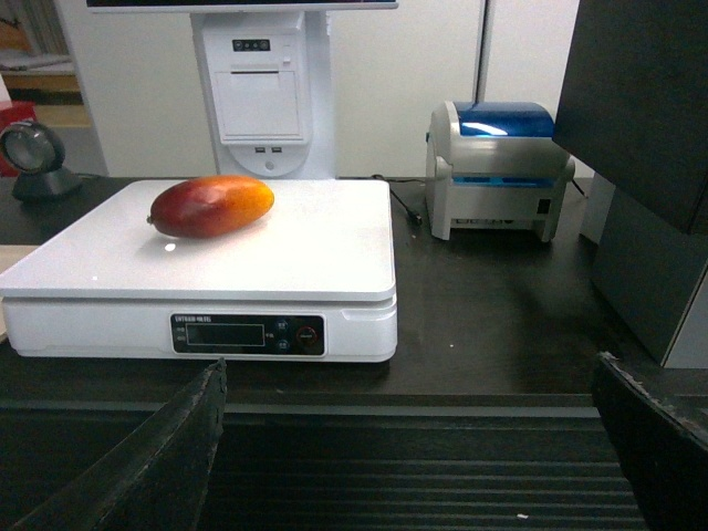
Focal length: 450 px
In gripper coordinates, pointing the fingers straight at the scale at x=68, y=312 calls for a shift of 0.266 m left and 0.150 m down.
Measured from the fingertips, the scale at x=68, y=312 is 0.386 m away.
